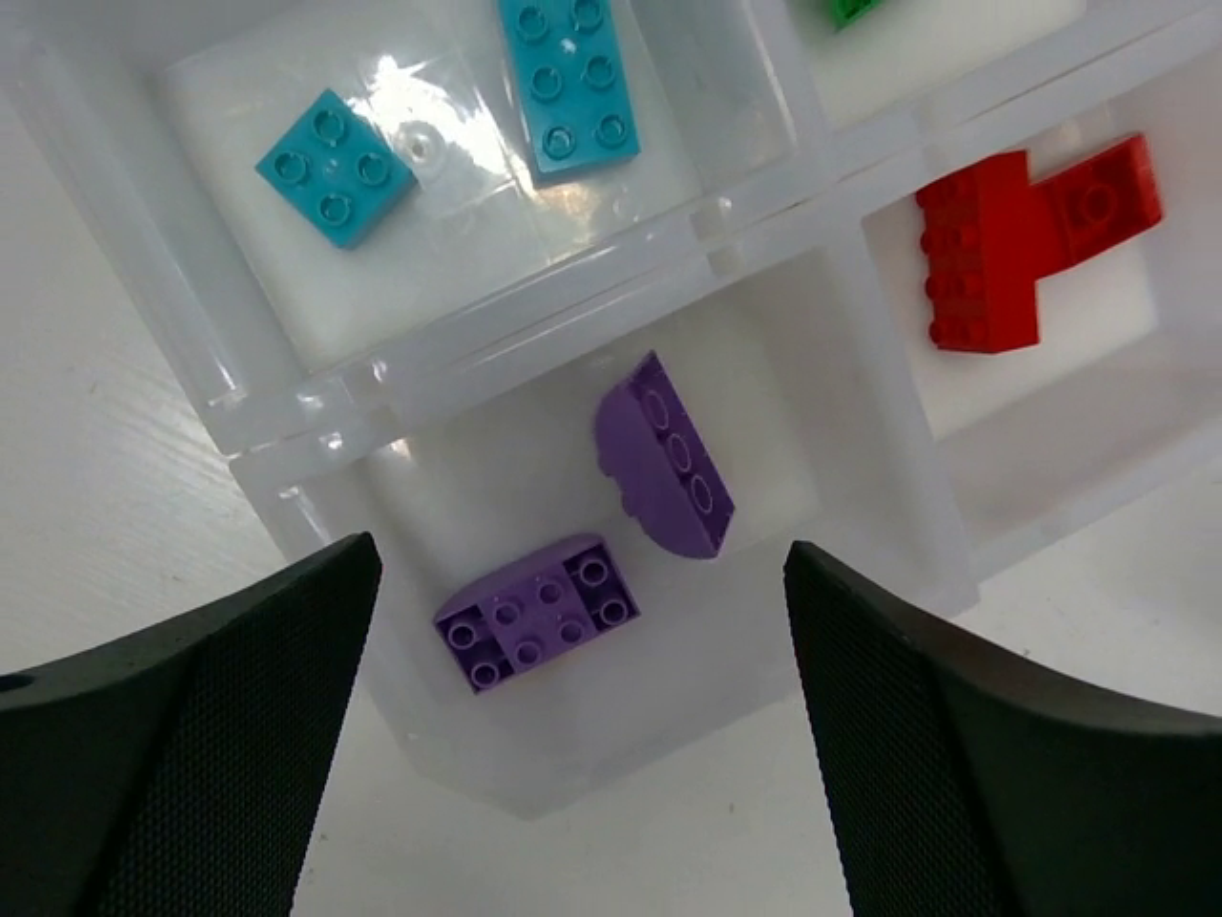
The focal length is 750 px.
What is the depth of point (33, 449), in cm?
23.6
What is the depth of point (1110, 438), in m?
0.24
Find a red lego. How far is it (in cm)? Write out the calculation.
Position in the image: (1003, 230)
Edge pixels: (928, 262), (1133, 236)
Apparent size = √((1133 - 928)² + (262 - 236)²) = 207 px
Real size ≈ 6.9 cm
Distance from the camera = focal length · real size / apparent size = 750 · 6.9 / 207 = 25.0 cm
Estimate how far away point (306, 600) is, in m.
0.12
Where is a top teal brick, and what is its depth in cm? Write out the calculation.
Position in the image: (575, 100)
Edge pixels: (519, 92), (622, 71)
Apparent size = √((622 - 519)² + (92 - 71)²) = 105 px
Real size ≈ 3.0 cm
Distance from the camera = focal length · real size / apparent size = 750 · 3.0 / 105 = 21.4 cm
